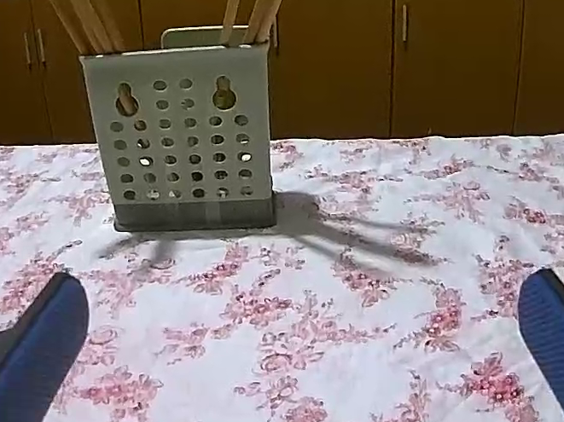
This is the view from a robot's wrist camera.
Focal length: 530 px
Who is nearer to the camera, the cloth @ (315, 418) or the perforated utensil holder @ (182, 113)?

cloth

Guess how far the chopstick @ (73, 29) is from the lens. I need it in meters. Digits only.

0.335

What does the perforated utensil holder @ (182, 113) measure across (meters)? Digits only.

0.129

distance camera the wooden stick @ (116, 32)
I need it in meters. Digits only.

0.342

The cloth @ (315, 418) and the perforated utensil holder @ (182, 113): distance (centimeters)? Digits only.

22.3

